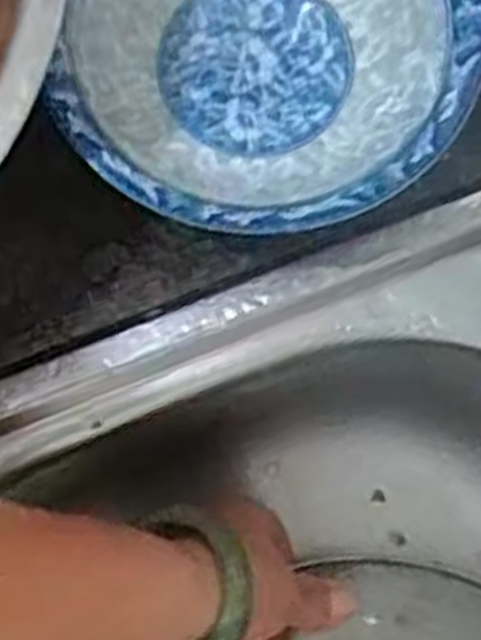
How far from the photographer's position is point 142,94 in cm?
37.1

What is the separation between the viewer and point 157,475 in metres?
0.479

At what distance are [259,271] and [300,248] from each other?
17mm

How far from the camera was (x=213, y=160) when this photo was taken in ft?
1.208

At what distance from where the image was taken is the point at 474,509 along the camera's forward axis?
495mm

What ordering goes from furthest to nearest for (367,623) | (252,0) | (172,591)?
1. (367,623)
2. (252,0)
3. (172,591)

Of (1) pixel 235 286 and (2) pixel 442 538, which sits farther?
(2) pixel 442 538

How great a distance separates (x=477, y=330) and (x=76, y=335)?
0.484 ft

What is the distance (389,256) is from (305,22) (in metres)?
0.093

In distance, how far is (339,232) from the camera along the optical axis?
0.377 meters

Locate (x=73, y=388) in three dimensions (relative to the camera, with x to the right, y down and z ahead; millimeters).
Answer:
(-60, 25, 366)

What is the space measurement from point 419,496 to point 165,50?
24.7 cm

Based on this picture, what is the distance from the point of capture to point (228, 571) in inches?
15.29

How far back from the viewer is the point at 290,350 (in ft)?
1.234

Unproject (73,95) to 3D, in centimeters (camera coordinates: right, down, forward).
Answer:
(-5.6, -7.5, 33.8)

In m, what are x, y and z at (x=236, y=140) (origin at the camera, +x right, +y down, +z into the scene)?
(-0.002, -0.066, 0.373)

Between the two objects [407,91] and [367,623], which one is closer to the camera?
[407,91]

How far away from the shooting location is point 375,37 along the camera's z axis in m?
0.375

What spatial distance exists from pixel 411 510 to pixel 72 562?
22.6 cm

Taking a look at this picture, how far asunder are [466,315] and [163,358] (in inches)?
4.43

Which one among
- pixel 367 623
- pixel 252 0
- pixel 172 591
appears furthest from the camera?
pixel 367 623

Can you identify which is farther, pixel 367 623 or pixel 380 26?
pixel 367 623

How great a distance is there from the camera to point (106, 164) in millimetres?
327
